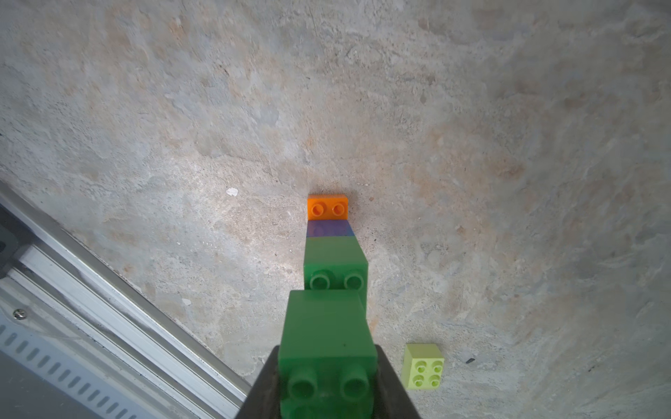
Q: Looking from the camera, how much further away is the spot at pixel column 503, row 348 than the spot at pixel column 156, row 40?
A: around 8.1 centimetres
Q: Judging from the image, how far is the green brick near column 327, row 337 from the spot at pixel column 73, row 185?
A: around 24.5 centimetres
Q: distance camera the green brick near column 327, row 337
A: around 8.0 centimetres
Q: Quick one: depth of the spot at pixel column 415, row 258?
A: around 22.0 centimetres
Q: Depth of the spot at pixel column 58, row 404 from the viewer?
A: around 23.9 centimetres
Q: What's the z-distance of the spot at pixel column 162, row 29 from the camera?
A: around 16.8 centimetres
